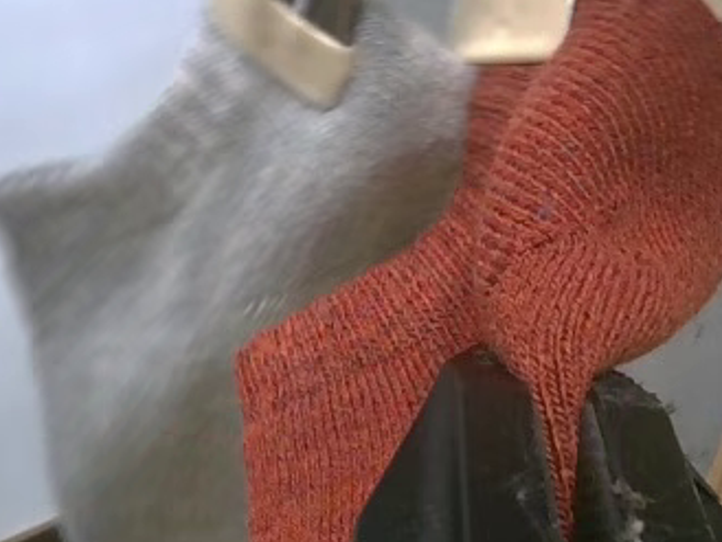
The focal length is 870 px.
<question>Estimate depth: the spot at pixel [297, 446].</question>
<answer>roughly 0.108 m</answer>
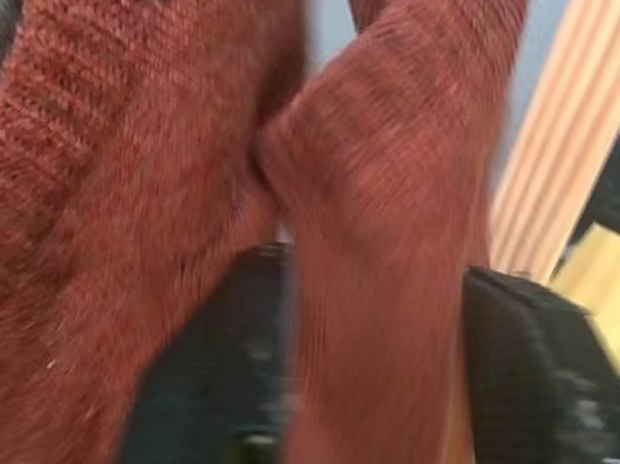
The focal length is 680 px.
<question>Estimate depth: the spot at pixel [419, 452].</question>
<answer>roughly 0.100 m</answer>
